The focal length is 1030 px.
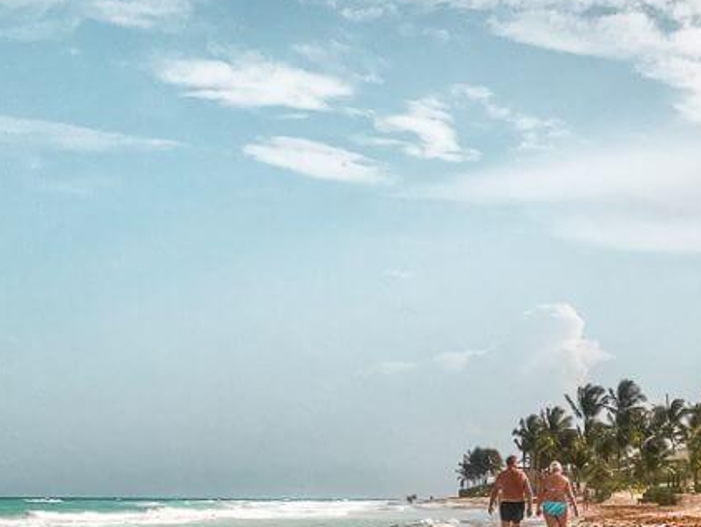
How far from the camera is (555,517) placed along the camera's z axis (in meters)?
20.1

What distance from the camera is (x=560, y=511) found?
19.9 meters

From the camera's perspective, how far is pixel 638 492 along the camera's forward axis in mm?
74424

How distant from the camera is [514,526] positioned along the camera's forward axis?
1814 cm

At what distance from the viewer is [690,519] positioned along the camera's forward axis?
2989cm

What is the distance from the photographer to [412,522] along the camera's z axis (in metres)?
63.3
